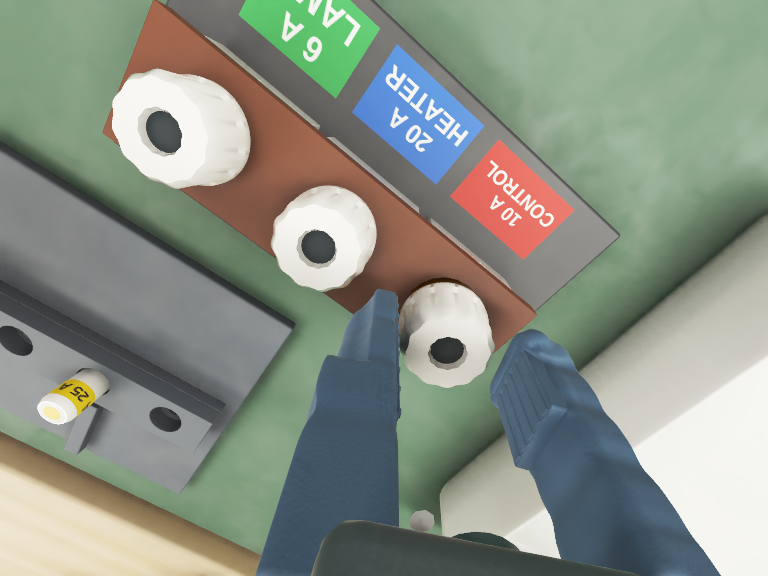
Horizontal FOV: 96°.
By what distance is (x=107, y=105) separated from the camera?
20.0 centimetres

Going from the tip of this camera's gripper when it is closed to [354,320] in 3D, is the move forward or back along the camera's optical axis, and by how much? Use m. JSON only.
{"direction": "back", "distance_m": 0.018}

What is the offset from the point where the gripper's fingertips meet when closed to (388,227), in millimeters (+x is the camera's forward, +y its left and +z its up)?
(6, 1, 44)

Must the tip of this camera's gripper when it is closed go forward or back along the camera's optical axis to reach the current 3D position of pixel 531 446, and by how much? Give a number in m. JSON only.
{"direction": "back", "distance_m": 0.040}

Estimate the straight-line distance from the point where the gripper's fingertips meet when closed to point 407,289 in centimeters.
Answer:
2.5

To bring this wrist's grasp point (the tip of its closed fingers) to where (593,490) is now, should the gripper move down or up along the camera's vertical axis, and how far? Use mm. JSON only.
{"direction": "down", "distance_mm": 33}

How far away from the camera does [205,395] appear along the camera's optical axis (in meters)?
0.265

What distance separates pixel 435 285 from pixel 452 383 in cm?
4.2

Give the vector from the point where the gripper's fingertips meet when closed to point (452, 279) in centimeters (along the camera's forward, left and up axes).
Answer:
(1.7, -3.0, 2.1)

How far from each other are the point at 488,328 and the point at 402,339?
0.035 meters

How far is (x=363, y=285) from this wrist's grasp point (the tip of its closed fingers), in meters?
0.028

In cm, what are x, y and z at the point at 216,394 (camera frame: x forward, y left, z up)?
(26.7, 12.9, -8.2)

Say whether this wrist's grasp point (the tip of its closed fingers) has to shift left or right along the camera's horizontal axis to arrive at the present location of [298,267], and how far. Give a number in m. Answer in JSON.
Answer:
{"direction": "left", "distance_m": 0.036}

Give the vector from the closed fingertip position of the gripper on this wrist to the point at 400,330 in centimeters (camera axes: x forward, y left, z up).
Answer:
(1.1, -0.5, -0.3)

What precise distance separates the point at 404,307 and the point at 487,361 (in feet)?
0.138

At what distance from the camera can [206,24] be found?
16.4 centimetres

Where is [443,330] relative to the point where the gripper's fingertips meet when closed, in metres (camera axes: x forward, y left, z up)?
(-0.015, -0.021, 0.000)

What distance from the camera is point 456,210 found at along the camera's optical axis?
0.622 feet

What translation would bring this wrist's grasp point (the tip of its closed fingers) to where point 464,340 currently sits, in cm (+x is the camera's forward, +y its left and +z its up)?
(-1.3, -2.9, -0.4)

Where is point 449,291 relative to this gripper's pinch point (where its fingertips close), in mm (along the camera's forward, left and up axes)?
(-1, -26, 15)
